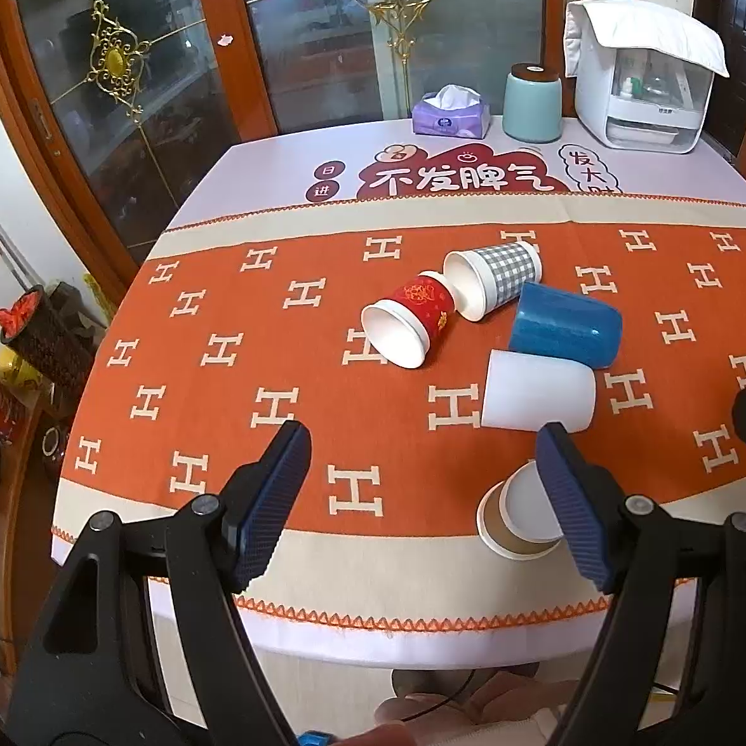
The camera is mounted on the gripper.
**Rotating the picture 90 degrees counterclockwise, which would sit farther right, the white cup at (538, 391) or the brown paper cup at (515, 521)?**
the brown paper cup

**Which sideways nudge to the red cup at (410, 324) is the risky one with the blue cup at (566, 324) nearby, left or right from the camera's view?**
right

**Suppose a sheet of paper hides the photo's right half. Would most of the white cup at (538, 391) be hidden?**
yes

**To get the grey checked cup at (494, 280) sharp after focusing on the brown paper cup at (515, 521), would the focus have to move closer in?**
no

